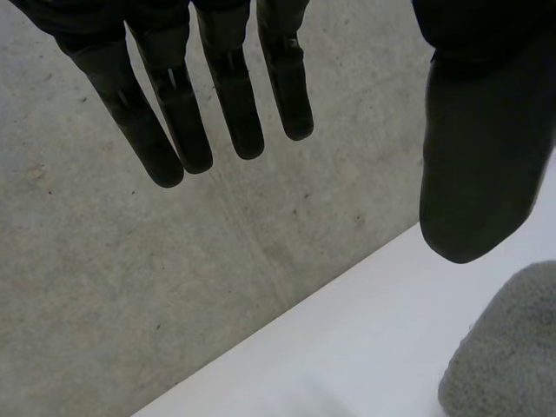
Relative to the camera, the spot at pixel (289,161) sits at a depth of 653 mm.
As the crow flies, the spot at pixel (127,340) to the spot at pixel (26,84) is 439 mm.
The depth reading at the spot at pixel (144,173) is 577 mm.
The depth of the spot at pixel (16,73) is 529 mm.
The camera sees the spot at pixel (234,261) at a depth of 612 mm.
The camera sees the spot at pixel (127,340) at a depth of 553 mm.
